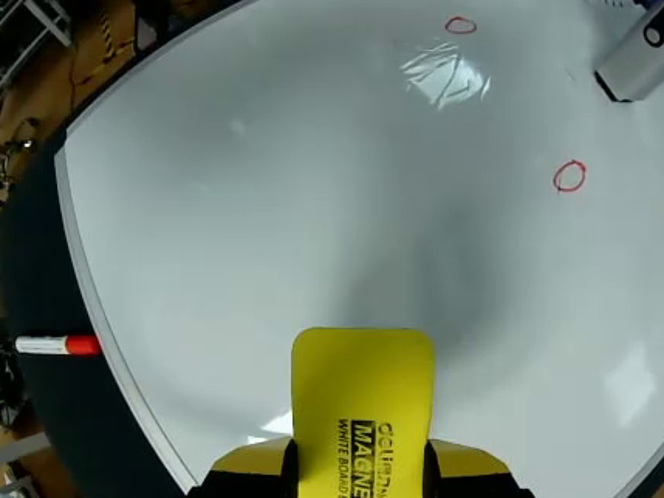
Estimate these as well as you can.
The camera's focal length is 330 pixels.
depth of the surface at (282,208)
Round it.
The z-distance from the camera to the surface at (282,208) is 0.20 m.

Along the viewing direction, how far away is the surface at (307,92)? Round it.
The distance between the lens and the surface at (307,92) is 0.22 m.

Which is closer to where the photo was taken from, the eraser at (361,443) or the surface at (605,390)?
Between the eraser at (361,443) and the surface at (605,390), the lens is nearest to the eraser at (361,443).

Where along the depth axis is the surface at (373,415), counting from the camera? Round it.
The depth of the surface at (373,415) is 0.10 m.

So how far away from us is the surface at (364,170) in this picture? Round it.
The surface at (364,170) has a depth from the camera of 0.20 m.

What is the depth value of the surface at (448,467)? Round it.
From the lens, the surface at (448,467) is about 0.08 m away.

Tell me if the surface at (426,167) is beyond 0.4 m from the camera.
No.

